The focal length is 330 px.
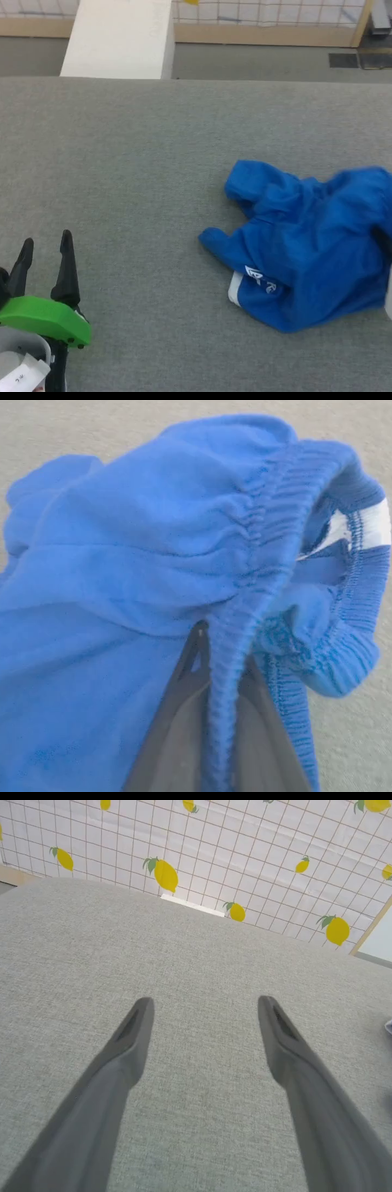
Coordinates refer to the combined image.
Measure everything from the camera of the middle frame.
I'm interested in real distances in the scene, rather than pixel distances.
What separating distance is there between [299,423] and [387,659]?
19.7 centimetres

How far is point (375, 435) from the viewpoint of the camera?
24.4 cm

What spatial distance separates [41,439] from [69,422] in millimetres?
30

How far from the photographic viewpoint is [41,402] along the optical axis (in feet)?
1.094

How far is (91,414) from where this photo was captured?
1.011ft

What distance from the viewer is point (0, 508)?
26.2 centimetres

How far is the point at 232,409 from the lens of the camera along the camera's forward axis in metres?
0.283

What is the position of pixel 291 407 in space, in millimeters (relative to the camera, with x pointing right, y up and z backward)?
(81, 159, -275)

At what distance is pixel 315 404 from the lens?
0.900 feet

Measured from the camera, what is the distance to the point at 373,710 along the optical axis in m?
0.157

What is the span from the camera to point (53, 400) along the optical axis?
332 mm

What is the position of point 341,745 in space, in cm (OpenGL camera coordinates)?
(7.0, -7.1, -15.3)

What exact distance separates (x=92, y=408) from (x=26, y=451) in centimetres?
7.5
